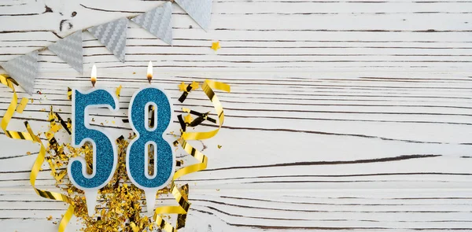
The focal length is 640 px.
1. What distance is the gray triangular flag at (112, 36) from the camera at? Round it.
47 cm
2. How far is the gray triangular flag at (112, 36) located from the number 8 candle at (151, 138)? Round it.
8 cm
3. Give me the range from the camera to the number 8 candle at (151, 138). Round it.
46 cm
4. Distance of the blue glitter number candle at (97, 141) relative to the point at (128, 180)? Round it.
4 cm
